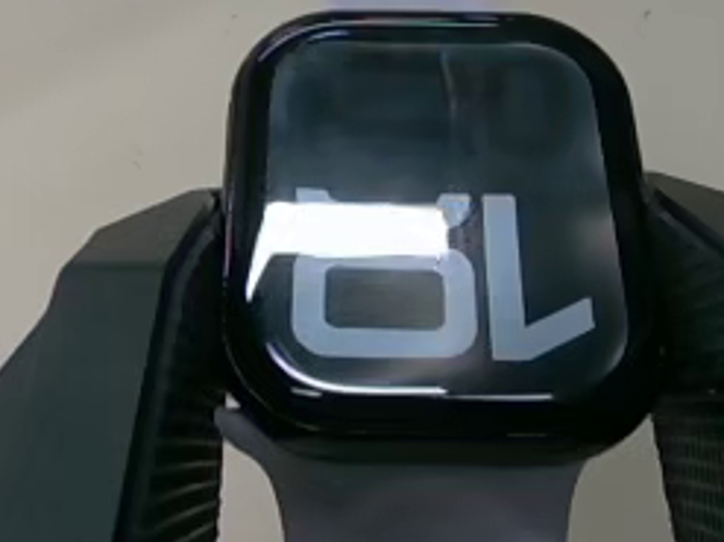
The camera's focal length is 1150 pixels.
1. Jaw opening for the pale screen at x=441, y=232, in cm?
~2.7 centimetres
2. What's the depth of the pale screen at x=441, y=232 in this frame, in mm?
~88 millimetres
